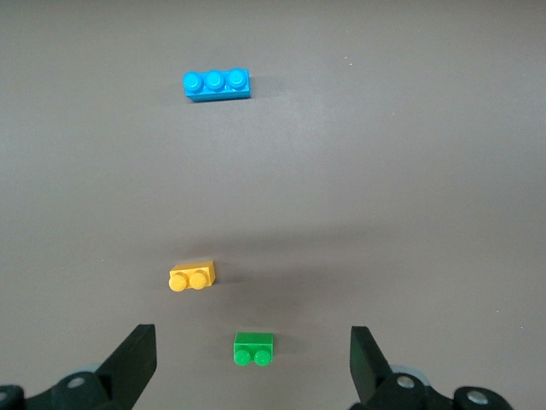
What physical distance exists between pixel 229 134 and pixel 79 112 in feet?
0.789

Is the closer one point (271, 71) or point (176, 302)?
point (271, 71)

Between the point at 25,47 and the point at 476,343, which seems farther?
the point at 476,343

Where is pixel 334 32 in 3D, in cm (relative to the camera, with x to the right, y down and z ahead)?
(9.1, -27.2, 50.7)

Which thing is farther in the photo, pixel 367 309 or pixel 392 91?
pixel 367 309

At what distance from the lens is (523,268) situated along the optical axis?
1.817 feet

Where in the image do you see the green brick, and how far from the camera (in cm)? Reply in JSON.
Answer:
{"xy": [255, 348], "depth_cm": 52.8}

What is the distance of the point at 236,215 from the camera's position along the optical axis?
54.2 centimetres

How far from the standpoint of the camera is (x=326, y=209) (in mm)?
541

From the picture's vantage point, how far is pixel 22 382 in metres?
0.576

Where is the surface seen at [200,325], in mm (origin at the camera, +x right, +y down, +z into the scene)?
(-128, 201, 565)

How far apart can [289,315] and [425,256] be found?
249mm

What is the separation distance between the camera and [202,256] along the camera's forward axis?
550mm

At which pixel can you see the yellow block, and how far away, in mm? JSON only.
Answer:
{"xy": [194, 277], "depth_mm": 500}

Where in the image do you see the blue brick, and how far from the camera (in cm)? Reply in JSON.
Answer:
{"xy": [217, 84], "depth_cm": 47.1}

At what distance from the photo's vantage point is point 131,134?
1.722 feet

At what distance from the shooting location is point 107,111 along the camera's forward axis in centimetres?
52.0

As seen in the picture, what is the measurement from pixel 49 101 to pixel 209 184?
0.929ft

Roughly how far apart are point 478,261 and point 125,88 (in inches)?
25.23

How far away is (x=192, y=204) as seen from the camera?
53.9cm
